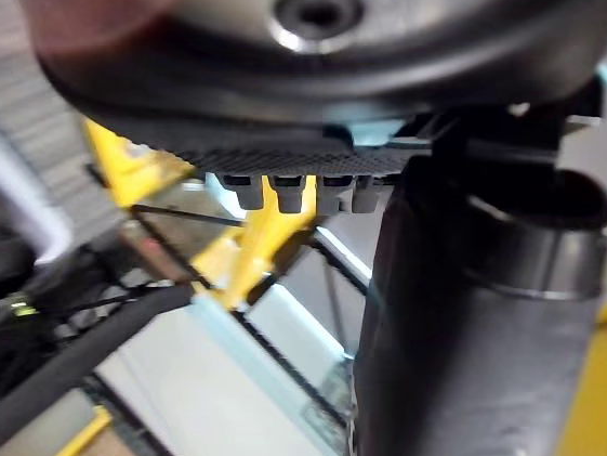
Between the point at (334, 148) and the point at (440, 2), the one lying at greater depth is the point at (334, 148).
Of the point at (477, 16) and the point at (358, 362), the more remote from the camera is the point at (358, 362).
As the crow flies, the point at (334, 148) to the point at (233, 81) is 24 millimeters.
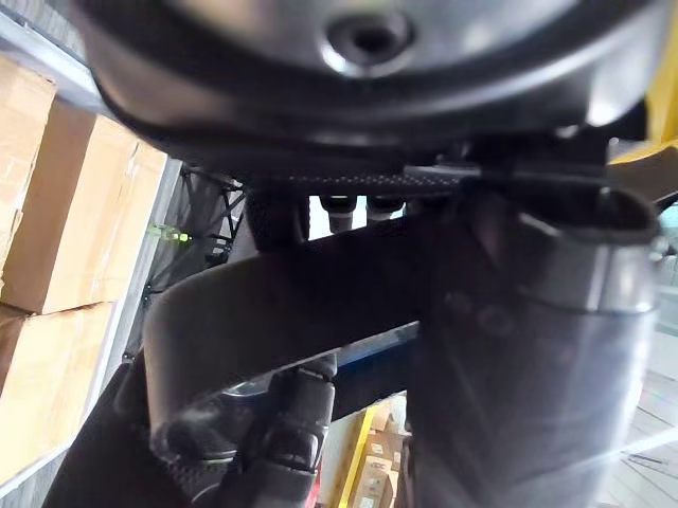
Between the point at (229, 321) and the point at (529, 406), the one lying at greater depth is the point at (229, 321).
Of the point at (203, 345) and the point at (637, 118), the more remote from the camera is the point at (637, 118).
As the crow flies, the point at (222, 331) to the point at (529, 406) is 68 millimeters.
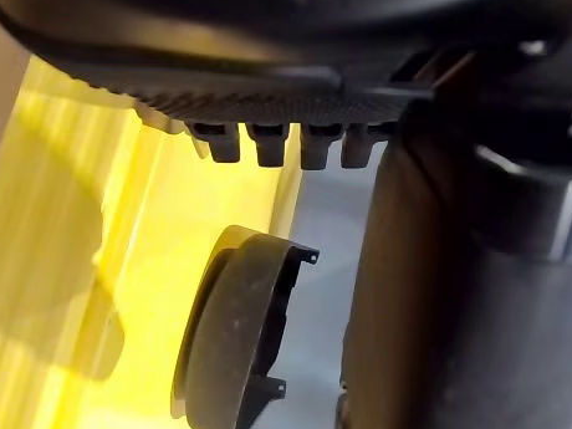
Between the point at (229, 328) and the point at (506, 368), the one lying at greater depth is the point at (229, 328).
Of the point at (507, 103) and the point at (108, 148), the more remote from the camera is the point at (108, 148).
As the crow flies, the point at (507, 103) to the point at (229, 328) is 193 millimeters.
